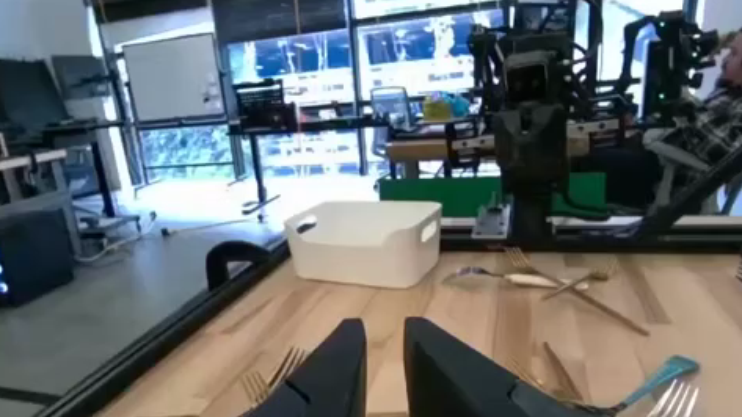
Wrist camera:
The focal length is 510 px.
In the wrist view, how should the gripper be shifted to sit in line with the turquoise handle located at (678, 366)? Use metres.
0.279 right and 0.181 down
how far in front of the tool tip is the turquoise handle located at (678, 366), along the approach
Use metres. Number only.
0.273
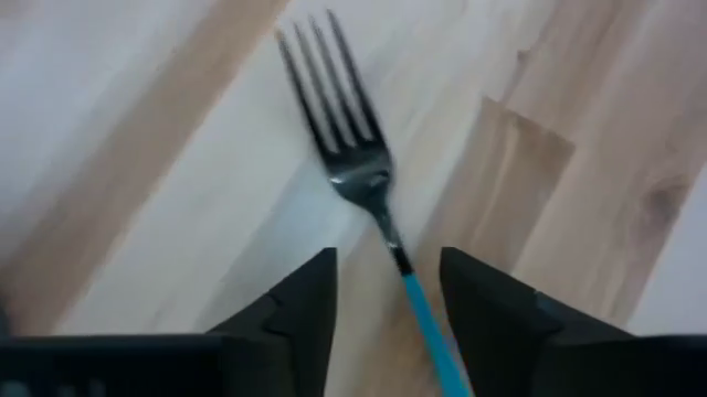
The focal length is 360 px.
In the wrist view, how should the gripper be shifted to sit in line with the fork located at (357, 159)? Use metres.
0.010 left and 0.023 up
how far in front of the tool tip is the fork located at (357, 159), along the approach
Use metres. Number only.
0.040
